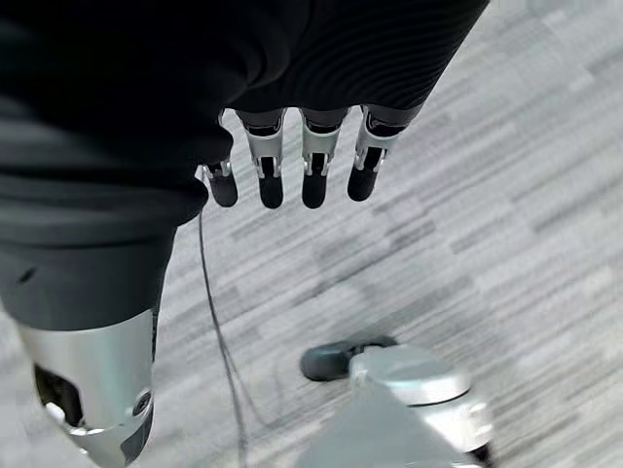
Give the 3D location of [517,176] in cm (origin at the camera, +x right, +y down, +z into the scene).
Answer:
(42.1, -13.7, 58.9)

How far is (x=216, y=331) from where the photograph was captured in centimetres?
59.4

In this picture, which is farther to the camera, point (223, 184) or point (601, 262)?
point (601, 262)

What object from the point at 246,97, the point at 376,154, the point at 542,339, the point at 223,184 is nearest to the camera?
the point at 246,97

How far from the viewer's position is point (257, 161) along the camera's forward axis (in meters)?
0.163

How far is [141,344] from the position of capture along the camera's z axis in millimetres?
72

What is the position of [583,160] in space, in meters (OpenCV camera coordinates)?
(0.547, -0.169, 0.584)

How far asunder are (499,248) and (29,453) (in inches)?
38.91

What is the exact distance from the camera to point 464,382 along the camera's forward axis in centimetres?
29.8

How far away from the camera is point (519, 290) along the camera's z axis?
562 millimetres

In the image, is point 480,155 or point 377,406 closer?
point 377,406

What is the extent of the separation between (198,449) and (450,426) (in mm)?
481

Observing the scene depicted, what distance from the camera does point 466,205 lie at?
58.8 centimetres

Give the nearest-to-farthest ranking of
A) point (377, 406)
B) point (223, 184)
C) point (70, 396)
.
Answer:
point (70, 396) → point (223, 184) → point (377, 406)

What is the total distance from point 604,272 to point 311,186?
672mm

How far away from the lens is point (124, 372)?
0.071 metres

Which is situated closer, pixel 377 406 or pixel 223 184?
pixel 223 184

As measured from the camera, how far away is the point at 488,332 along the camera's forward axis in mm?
556

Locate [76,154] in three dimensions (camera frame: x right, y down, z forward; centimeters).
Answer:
(-3.5, -1.5, 4.9)

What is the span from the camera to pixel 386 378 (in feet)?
1.046

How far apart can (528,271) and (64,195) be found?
2.272 ft

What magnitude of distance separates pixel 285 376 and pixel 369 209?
35.6 cm
